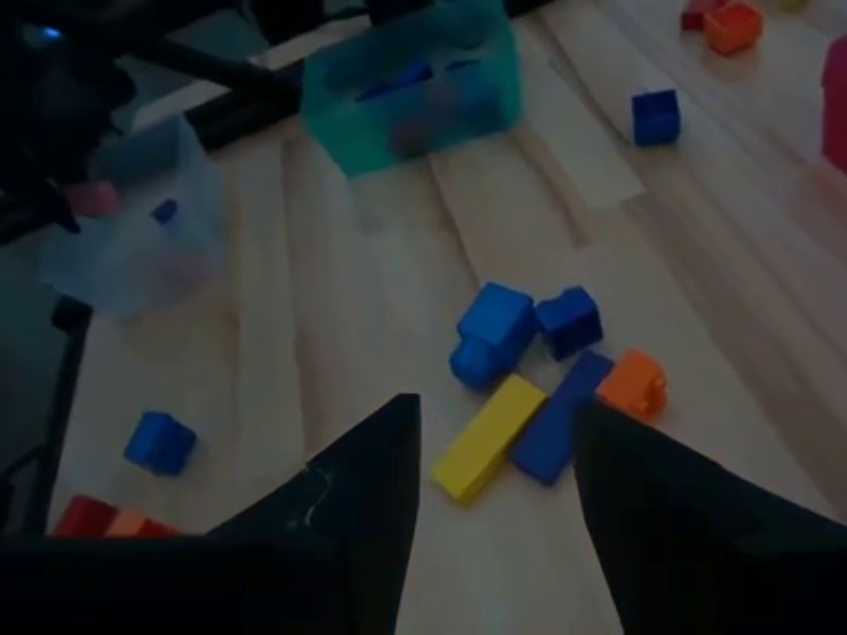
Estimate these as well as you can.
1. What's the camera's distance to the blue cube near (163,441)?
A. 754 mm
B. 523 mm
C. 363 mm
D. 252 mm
C
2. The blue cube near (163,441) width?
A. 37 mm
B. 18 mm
A
